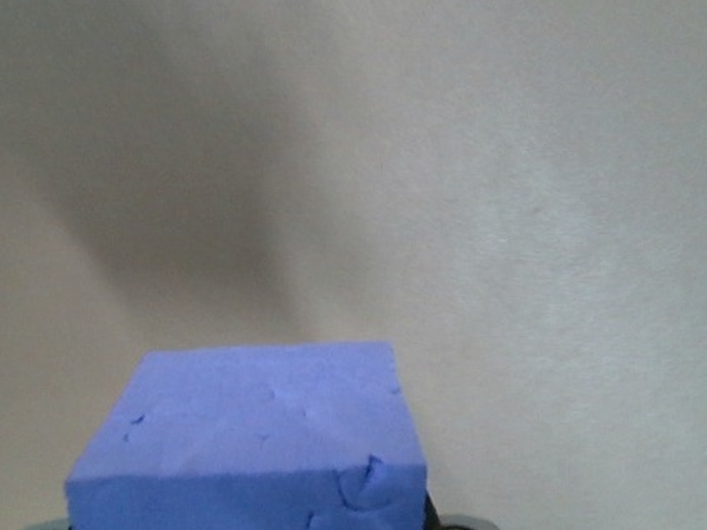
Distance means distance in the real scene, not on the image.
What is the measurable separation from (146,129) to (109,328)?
8.6 centimetres

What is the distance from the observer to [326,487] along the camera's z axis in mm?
115

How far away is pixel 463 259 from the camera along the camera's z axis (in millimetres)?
263

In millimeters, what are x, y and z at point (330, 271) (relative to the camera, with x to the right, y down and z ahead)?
(-10, 3, 264)

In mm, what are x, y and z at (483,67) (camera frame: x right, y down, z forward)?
(49, -75, 244)

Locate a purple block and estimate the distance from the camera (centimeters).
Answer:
[248,495], 11.4 centimeters

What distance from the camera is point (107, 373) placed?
0.275 metres

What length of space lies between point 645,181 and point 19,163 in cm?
24.9

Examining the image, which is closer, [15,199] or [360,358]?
[360,358]

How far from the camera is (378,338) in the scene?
0.270 meters

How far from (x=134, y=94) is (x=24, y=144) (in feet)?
0.168

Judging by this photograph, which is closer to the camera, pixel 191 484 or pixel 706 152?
pixel 191 484

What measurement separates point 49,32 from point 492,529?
277 millimetres

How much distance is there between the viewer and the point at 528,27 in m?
0.241

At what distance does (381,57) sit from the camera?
0.244 meters

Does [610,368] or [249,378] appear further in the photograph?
[610,368]

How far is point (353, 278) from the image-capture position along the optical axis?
0.265 meters

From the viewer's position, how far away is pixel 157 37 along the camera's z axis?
24.2 centimetres
